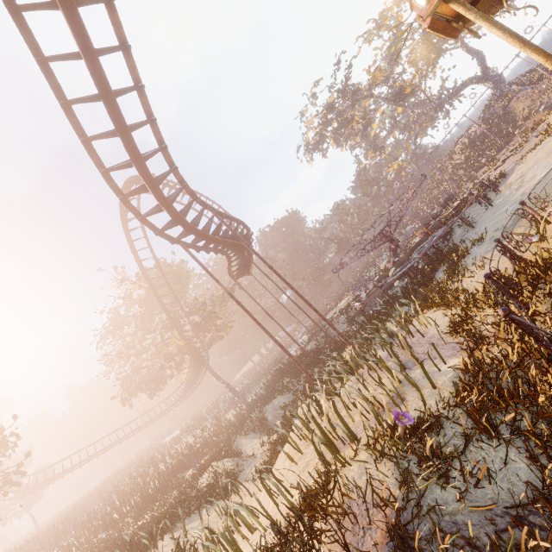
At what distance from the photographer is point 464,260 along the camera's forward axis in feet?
35.9

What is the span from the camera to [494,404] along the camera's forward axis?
15.2ft

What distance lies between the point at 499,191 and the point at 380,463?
1859 centimetres

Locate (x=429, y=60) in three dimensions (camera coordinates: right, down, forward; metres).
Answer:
(22.68, -31.70, 40.66)

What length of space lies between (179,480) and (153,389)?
12.2 m

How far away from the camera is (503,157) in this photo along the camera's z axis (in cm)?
2831

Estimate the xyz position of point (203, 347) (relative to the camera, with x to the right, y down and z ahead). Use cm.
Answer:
(-764, 755, 2930)

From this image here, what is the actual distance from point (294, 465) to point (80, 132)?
11473 mm

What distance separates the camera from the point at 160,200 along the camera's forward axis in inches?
378

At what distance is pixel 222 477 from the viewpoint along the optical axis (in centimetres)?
1312

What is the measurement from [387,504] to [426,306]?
28.2 ft

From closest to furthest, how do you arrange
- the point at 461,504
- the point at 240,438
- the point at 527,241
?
1. the point at 461,504
2. the point at 527,241
3. the point at 240,438

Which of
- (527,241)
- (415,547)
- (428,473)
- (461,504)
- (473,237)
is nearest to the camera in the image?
(415,547)

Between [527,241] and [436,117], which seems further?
[436,117]

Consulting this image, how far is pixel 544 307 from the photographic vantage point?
19.2 ft

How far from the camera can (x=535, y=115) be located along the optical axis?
31.7 m

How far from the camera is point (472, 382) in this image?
534 centimetres

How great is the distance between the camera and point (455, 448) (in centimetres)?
384

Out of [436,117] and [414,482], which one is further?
[436,117]

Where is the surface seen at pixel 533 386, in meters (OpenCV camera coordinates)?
(4.22, 1.81, 4.52)

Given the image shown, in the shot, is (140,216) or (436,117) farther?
(436,117)

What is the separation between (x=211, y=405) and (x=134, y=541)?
30.7 m

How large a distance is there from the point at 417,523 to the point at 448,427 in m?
1.91
